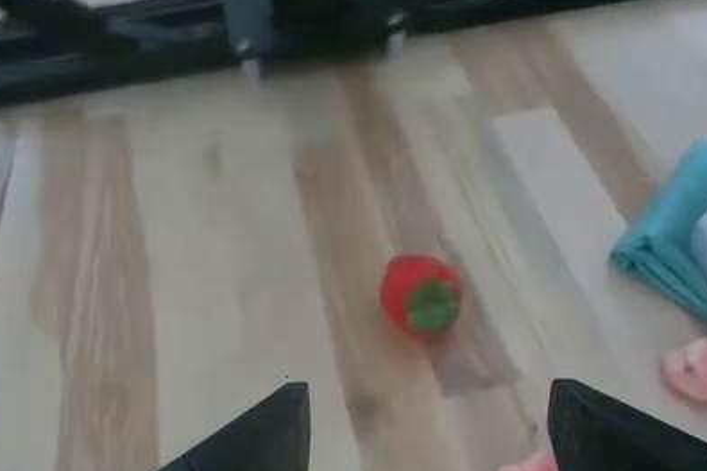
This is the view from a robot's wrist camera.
[request] How much more must the gripper move forward for its fingers to be level with the strawberry near (419,296)? Reply in plain English.
[reply] 15.1 cm more.
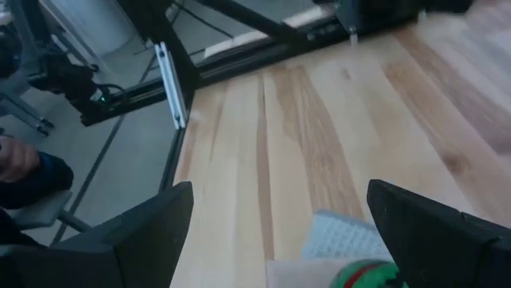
[request] How much more must the gripper move forward for its fingers to be level with the ball near (366,275)? Reply in plain English.
[reply] 1.3 cm more.
